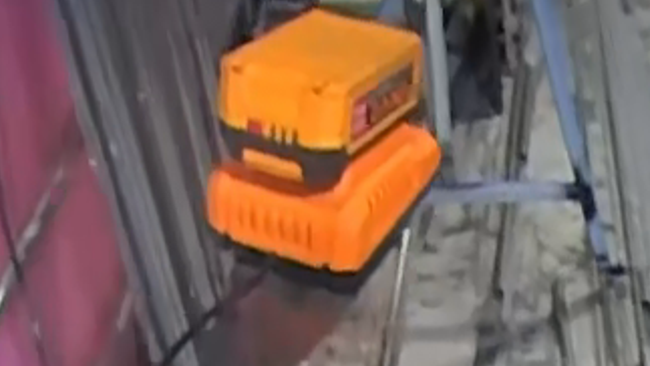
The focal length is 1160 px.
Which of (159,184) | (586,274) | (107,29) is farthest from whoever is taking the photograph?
(586,274)

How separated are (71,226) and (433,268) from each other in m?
0.929

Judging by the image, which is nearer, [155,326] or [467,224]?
[155,326]

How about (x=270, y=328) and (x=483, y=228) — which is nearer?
(x=270, y=328)

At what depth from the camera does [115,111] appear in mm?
1093

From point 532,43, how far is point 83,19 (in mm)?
1986

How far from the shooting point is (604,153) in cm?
243.1

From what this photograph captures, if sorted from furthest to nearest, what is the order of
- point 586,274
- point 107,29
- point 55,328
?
point 586,274 → point 55,328 → point 107,29

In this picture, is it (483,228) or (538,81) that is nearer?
(483,228)

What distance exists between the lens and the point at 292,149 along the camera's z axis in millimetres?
601

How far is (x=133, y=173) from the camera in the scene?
3.783 feet

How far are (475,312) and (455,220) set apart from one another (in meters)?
0.189

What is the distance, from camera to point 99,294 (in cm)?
132.6

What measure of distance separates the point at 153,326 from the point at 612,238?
1.078 m

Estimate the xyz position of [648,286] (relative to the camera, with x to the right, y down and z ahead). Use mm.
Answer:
(563, 180, 2029)

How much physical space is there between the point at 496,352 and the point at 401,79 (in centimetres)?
136.1

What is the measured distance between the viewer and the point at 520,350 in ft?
6.396

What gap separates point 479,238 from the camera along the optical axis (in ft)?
7.037

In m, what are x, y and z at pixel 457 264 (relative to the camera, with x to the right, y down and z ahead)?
(0.237, 0.145, 2.084)

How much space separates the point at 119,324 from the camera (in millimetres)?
1387

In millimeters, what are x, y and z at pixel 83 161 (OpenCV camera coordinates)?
(-239, -21, 1149)

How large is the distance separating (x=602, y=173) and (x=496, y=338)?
530mm

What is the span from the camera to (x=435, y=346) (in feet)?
6.221
